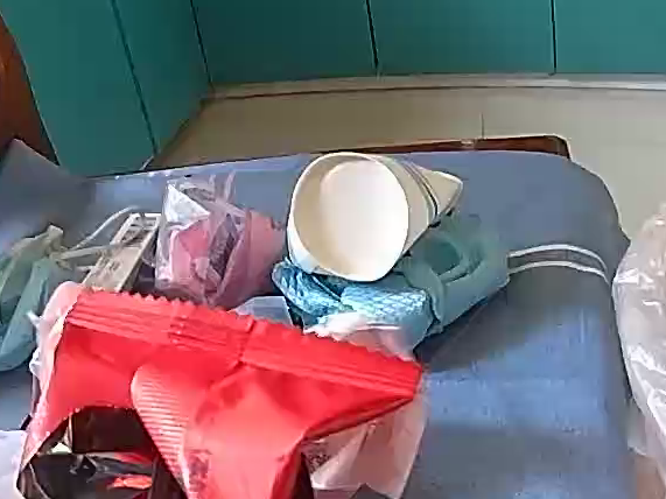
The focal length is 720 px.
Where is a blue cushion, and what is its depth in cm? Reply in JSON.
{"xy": [500, 426], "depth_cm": 26.8}
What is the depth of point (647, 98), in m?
1.391
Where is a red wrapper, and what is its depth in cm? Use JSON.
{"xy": [232, 391], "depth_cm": 11.5}
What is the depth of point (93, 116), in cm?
126.9
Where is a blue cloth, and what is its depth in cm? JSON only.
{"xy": [395, 287], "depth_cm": 29.6}
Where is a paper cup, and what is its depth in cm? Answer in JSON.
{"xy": [349, 230], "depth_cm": 29.2}
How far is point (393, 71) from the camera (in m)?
1.591
